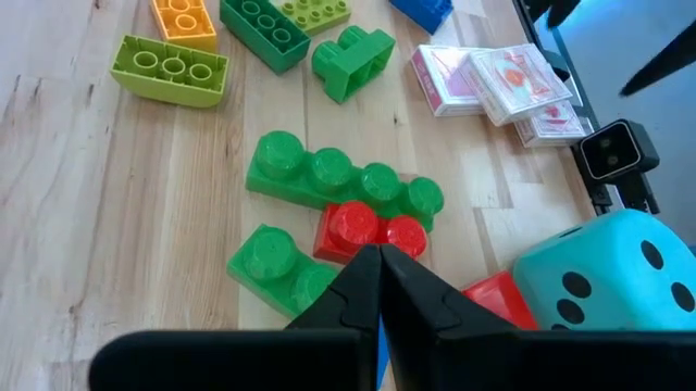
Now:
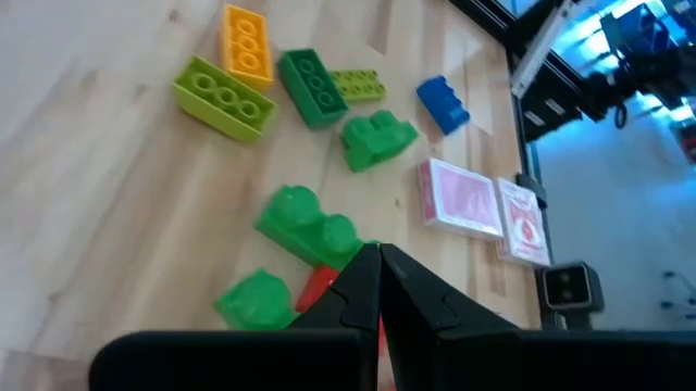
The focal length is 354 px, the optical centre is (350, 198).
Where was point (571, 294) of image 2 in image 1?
[617, 159]
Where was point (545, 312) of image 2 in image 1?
[591, 186]
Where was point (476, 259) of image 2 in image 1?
[500, 153]
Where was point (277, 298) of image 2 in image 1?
[286, 249]
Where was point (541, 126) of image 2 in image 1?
out of view
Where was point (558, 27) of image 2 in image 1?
out of view
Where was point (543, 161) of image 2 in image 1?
[566, 38]
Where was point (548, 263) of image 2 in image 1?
[584, 133]
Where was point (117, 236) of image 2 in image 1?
[114, 236]
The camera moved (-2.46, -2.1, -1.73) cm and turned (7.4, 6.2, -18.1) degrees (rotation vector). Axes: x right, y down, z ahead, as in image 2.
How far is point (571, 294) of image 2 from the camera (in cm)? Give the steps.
Same point in image 1: (617, 159)
Lens distortion: small
With the camera's turn undone = (617, 159) rotated by (-7.4, -6.2, 18.1) degrees = (556, 279)
Disparity in x = 556 - 571 = -15 px
Pixels from centre = 556 - 350 = 206 px
Depth = (focal length * move right - pixels from centre * move ahead) / disparity = (354 * (-2.46) - 206 * (-1.73)) / (-15) = (-870.84 - (-356.38)) / (-15) = -514.46 / (-15) = 34.3 cm
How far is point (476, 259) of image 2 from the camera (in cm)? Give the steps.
Same point in image 1: (500, 153)
Lens distortion: small
With the camera's turn undone = (500, 153) rotated by (-7.4, -6.2, 18.1) degrees = (456, 240)
Disparity in x = 456 - 476 = -20 px
Pixels from centre = 456 - 350 = 106 px
Depth = (focal length * move right - pixels from centre * move ahead) / disparity = (354 * (-2.46) - 106 * (-1.73)) / (-20) = (-870.84 - (-183.38)) / (-20) = -687.46 / (-20) = 34.4 cm
